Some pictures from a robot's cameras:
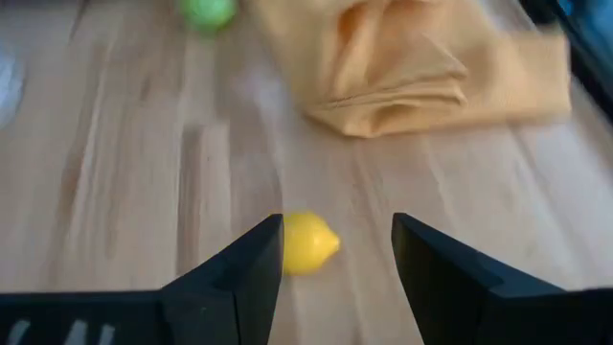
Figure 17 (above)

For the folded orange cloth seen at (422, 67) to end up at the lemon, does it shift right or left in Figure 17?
left
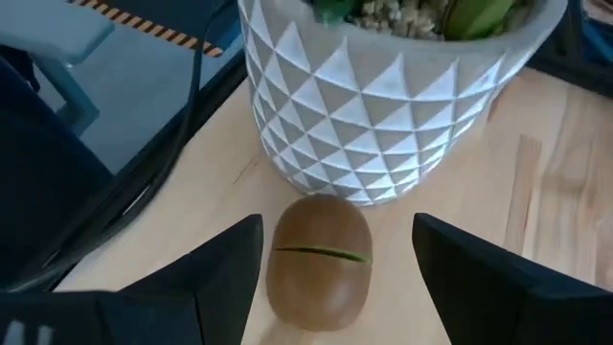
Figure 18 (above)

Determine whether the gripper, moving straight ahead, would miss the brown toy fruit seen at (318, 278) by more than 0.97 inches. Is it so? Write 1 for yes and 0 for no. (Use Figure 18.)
1
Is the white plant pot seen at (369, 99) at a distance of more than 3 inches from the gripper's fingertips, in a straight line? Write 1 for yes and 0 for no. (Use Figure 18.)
0
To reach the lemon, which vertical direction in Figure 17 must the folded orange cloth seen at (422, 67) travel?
down
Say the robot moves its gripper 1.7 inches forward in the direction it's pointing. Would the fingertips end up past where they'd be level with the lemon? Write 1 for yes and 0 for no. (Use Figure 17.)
0
